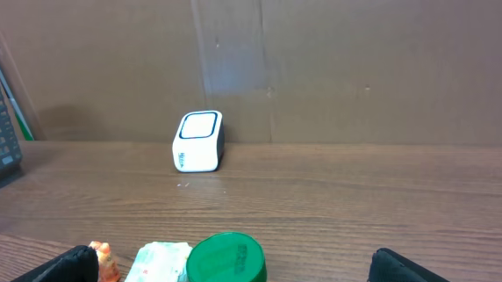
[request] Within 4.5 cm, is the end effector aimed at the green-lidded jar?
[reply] No
